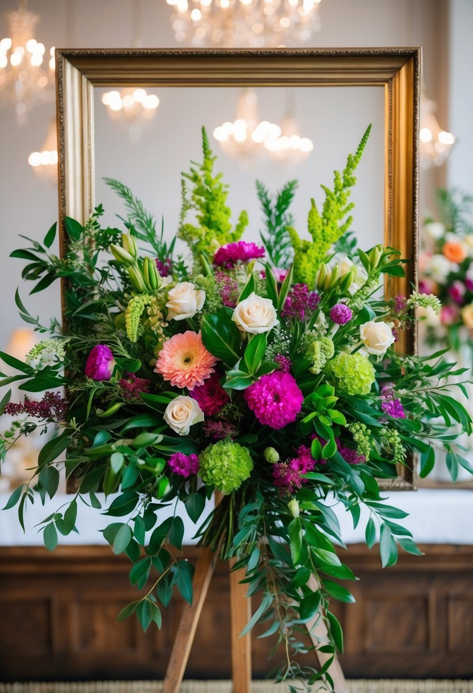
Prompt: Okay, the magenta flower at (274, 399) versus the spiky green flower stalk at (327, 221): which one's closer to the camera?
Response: The magenta flower

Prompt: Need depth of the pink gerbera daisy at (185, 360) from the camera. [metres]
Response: About 1.211 metres

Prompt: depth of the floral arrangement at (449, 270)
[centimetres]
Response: About 204.8 centimetres

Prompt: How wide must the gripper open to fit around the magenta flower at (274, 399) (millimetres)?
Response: About 92 millimetres

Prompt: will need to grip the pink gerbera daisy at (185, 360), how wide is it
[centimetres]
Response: About 9.4 centimetres

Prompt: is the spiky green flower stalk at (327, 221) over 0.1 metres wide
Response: No

